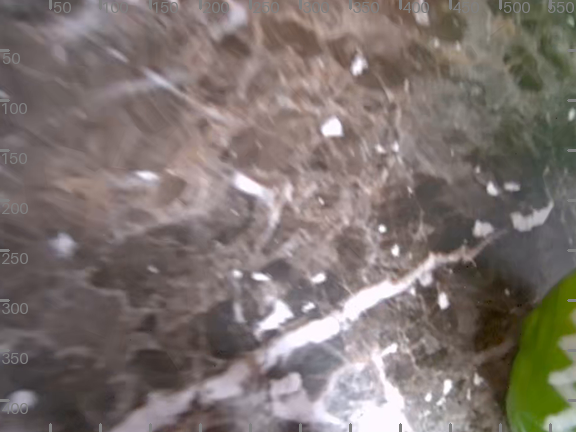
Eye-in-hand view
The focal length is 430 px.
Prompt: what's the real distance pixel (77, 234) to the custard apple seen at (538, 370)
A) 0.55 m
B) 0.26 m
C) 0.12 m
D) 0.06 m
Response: C

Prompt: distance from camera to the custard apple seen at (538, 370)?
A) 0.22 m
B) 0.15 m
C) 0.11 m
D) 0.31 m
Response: C

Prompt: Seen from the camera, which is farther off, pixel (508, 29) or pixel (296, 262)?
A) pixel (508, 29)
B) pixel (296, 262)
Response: A

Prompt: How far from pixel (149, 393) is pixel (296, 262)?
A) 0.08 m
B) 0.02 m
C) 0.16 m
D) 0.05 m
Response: D

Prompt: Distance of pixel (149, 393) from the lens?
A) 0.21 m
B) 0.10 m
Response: B

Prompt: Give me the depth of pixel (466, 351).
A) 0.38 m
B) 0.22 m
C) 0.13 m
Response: C

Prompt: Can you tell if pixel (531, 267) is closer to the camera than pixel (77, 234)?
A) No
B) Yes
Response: A

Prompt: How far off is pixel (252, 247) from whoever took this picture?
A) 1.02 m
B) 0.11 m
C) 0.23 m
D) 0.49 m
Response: B

